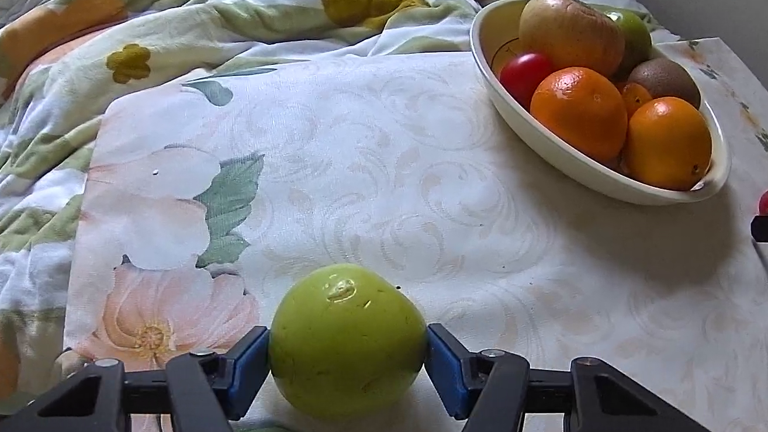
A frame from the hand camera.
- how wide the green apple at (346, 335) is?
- 4.9 centimetres.
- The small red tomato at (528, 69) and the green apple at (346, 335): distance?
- 19.2 centimetres.
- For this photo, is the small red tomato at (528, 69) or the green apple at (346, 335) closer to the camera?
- The green apple.
